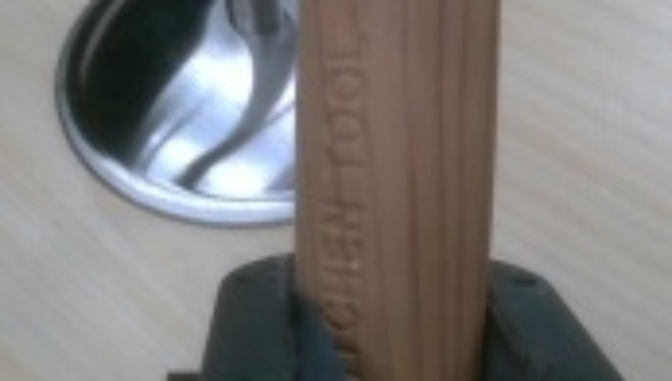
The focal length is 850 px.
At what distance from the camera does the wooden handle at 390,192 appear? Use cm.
Estimated at 8.4 cm.
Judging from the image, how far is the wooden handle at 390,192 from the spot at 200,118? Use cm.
It's about 20.7 cm.
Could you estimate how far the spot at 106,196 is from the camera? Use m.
Roughly 0.277 m.
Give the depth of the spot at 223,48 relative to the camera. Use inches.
It's roughly 11.7 in from the lens.
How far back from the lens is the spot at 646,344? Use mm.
That's 240 mm.
